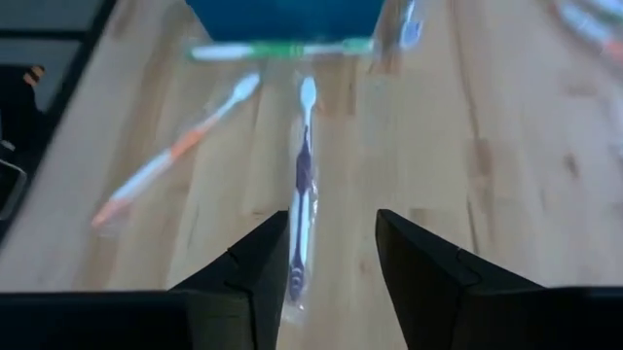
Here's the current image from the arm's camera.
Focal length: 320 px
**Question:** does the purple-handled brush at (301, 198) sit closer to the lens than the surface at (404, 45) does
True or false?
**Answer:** True

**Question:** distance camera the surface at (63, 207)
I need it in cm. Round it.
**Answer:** Its depth is about 26 cm.

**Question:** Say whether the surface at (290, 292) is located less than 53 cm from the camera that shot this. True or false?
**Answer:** True

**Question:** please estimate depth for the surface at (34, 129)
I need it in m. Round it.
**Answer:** I'd estimate 0.29 m.

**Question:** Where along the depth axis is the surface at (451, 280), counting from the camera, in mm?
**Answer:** That's 62 mm.

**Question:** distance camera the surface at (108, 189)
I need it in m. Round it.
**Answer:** I'd say 0.26 m.

